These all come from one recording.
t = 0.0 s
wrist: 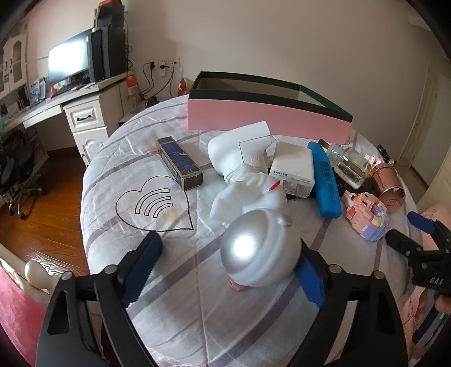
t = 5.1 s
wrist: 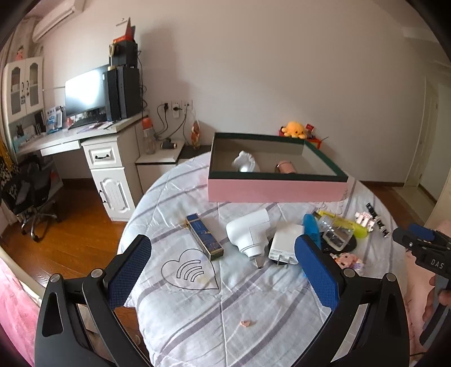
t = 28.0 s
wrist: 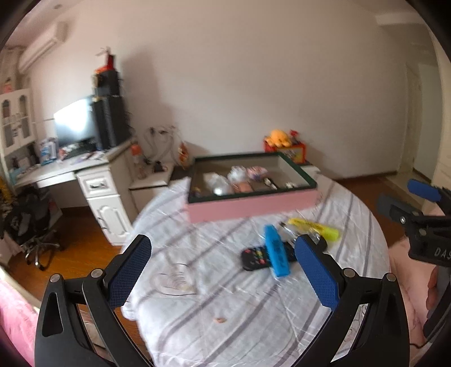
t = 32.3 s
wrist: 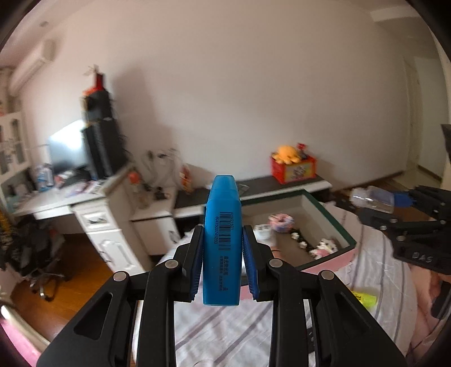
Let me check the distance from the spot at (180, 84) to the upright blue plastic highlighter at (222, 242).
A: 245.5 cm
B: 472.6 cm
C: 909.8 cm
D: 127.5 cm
D

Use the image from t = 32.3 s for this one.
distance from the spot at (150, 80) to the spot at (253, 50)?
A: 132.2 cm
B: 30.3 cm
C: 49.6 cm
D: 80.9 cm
D

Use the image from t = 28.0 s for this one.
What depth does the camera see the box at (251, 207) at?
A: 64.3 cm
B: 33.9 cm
B

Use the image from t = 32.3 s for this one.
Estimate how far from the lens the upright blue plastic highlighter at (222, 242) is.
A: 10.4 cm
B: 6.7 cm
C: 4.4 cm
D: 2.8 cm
A

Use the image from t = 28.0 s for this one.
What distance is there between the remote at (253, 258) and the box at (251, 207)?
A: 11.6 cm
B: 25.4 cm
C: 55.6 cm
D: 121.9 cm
A

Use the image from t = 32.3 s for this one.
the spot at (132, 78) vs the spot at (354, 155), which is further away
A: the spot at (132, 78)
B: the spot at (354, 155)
B

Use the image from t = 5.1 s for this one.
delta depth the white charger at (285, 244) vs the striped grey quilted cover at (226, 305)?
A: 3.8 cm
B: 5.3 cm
A

